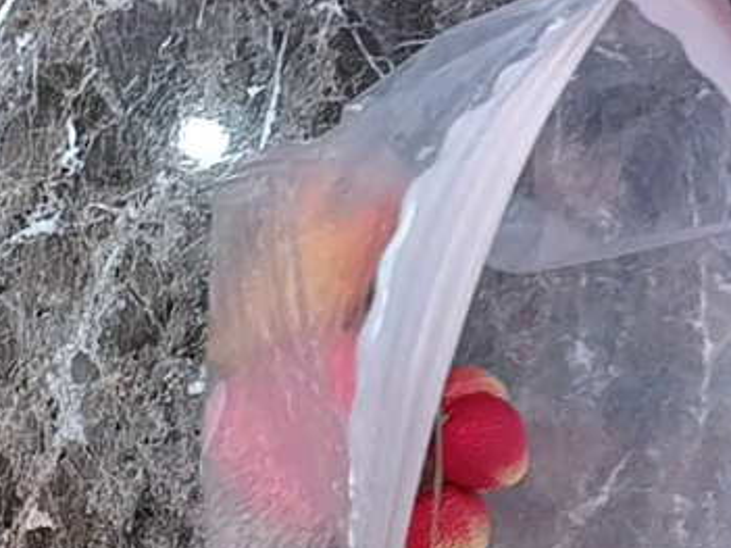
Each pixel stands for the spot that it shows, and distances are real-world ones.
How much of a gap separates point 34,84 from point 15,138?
0.111ft

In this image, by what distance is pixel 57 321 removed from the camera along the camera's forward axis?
35.2 centimetres

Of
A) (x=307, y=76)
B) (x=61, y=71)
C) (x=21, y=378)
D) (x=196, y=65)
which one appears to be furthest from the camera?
(x=307, y=76)

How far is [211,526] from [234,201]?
7.18 inches

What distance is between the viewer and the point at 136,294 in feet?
1.23

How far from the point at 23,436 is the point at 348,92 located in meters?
0.29

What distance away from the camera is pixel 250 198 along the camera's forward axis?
0.40m

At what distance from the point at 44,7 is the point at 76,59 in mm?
39

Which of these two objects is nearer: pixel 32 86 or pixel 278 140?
pixel 32 86

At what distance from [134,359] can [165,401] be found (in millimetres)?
28

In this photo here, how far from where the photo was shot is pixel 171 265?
385 mm

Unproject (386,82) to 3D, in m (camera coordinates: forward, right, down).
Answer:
(0.457, 0.014, -0.125)

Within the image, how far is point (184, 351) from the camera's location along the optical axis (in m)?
0.38

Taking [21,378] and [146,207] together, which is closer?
[21,378]

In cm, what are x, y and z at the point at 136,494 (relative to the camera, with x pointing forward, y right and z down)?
(35.9, -12.3, 11.9)

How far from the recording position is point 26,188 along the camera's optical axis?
0.35 metres

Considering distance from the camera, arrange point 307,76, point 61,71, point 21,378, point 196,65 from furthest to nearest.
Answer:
point 307,76 → point 196,65 → point 61,71 → point 21,378

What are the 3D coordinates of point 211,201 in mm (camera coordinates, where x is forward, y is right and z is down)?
(400, -88, -41)

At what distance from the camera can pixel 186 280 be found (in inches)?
15.28

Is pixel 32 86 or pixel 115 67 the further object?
pixel 115 67

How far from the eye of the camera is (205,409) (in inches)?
15.12

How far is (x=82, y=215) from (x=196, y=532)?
184 millimetres

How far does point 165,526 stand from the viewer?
1.191 ft
